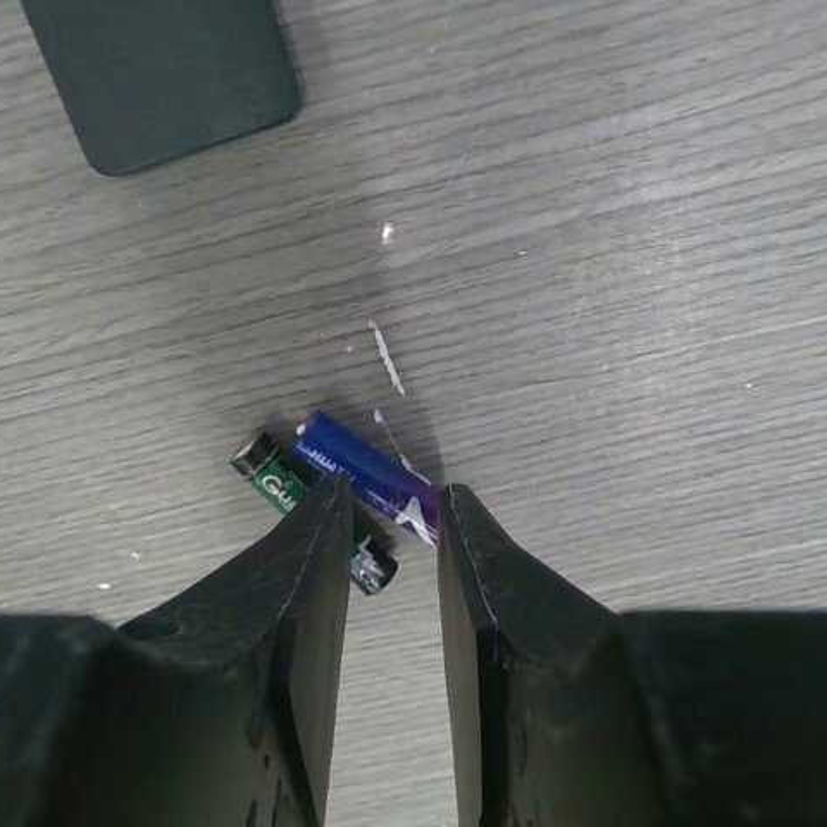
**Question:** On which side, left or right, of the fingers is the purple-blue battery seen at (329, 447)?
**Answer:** Left.

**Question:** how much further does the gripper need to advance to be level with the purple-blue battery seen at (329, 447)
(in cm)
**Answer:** 0.9 centimeters.

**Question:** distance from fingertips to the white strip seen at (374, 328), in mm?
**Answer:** 35 millimeters.

